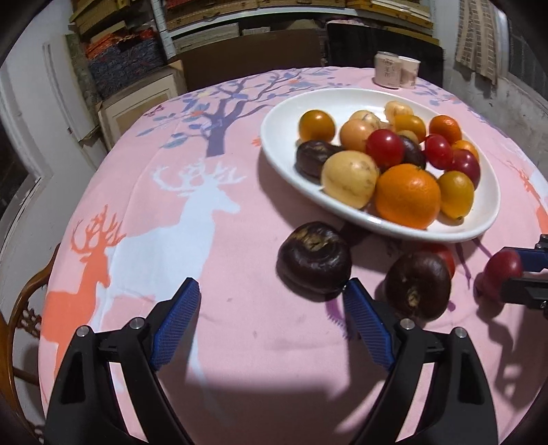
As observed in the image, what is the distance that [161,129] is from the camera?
324mm

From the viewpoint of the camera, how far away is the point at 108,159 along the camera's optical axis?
282 millimetres

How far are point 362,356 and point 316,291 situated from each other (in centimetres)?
4.8

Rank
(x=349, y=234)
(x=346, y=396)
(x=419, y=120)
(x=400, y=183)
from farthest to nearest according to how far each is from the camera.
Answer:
1. (x=419, y=120)
2. (x=349, y=234)
3. (x=400, y=183)
4. (x=346, y=396)

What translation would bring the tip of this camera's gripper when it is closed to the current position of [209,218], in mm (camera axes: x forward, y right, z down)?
(31, -49, -41)

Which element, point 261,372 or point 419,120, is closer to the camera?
point 261,372

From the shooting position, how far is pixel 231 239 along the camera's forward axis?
148 mm

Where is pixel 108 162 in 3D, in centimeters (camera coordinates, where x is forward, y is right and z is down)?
(27.2, -28.1, -11.0)

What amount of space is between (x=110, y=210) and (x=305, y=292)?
0.22 meters

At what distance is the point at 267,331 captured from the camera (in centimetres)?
10.9

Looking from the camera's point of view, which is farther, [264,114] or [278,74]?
[278,74]

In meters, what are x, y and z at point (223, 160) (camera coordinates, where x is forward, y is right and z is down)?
(0.219, -0.052, -0.071)

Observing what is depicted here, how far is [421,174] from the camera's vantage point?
0.10 m

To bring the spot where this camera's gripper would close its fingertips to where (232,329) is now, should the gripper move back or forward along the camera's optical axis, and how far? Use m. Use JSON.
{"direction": "back", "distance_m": 0.021}

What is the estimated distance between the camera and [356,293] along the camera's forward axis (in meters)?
0.10

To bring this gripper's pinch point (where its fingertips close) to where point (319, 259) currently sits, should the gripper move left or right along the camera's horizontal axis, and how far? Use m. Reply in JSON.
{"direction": "right", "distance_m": 0.026}

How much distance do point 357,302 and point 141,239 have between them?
167mm

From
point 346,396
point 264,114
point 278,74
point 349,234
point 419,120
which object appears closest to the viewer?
point 346,396

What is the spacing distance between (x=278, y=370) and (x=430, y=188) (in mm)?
138

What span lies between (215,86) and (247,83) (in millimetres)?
93

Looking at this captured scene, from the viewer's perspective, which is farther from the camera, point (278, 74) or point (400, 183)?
point (278, 74)

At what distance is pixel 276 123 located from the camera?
0.648 ft

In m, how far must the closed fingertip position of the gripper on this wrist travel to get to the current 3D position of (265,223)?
0.04

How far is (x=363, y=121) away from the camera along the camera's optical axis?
0.495ft

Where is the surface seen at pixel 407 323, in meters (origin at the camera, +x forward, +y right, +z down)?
(0.067, 0.056, 0.040)

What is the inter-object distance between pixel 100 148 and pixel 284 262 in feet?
5.22

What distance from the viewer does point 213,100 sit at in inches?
14.13
